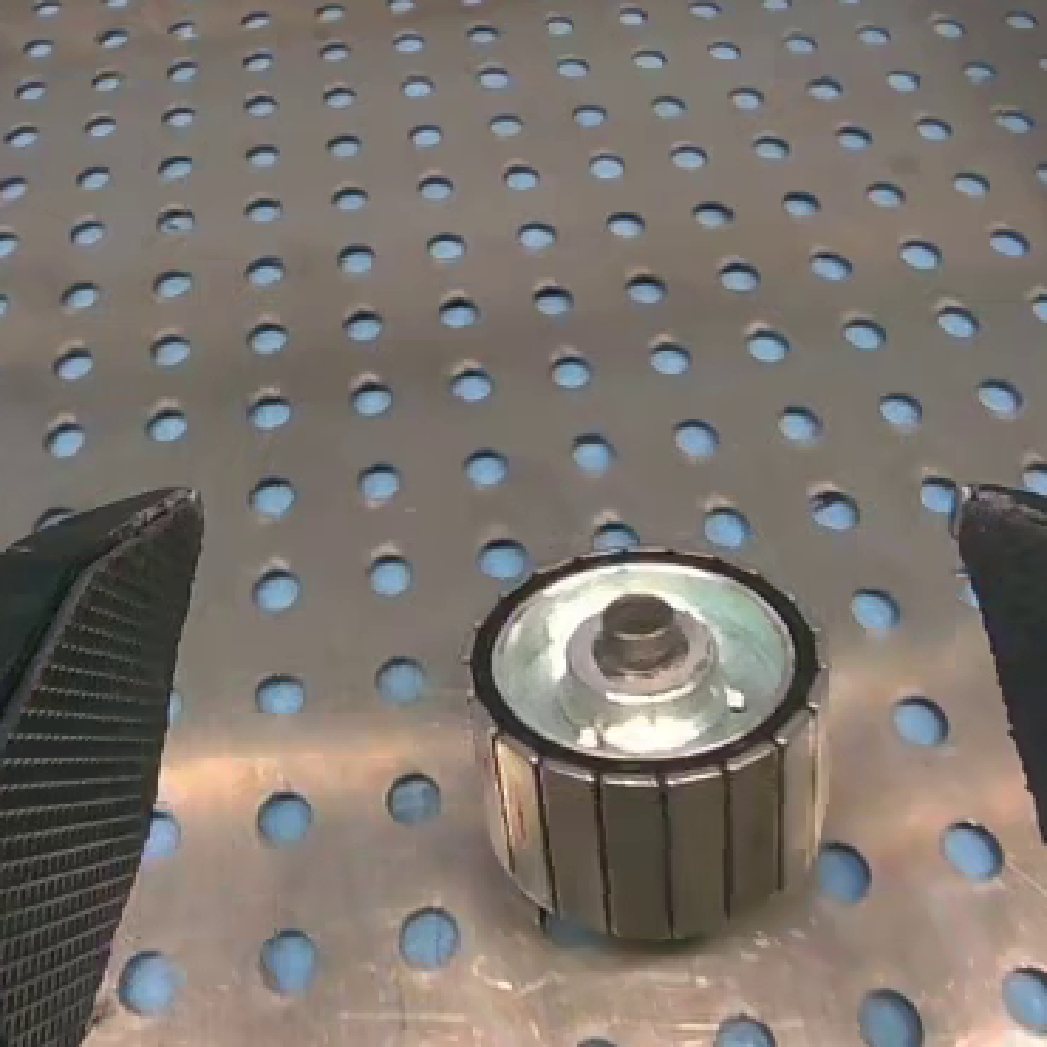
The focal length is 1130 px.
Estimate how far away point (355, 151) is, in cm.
23.7
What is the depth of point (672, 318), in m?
0.20
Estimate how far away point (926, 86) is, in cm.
24.0
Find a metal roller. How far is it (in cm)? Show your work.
Location: (649, 686)
Edge pixels: (648, 550), (648, 938)
Size in pixels = 938 - 550 = 388 px
Physical size ≈ 4.7 cm
Depth = focal length × physical size / size in pixels = 1130 × 4.7 / 388 = 13.7 cm
